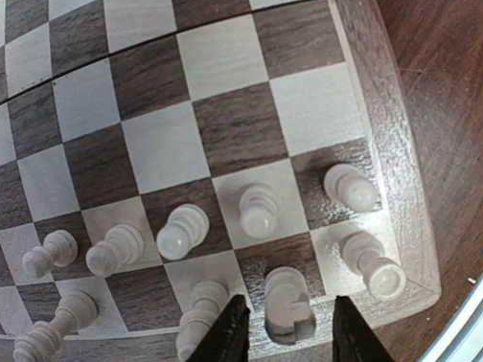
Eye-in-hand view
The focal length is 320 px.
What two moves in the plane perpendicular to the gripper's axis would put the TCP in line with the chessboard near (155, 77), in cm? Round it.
It's 5 cm to the left and 6 cm up in the gripper's frame.
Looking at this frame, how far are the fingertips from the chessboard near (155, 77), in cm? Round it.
Looks like 10 cm.
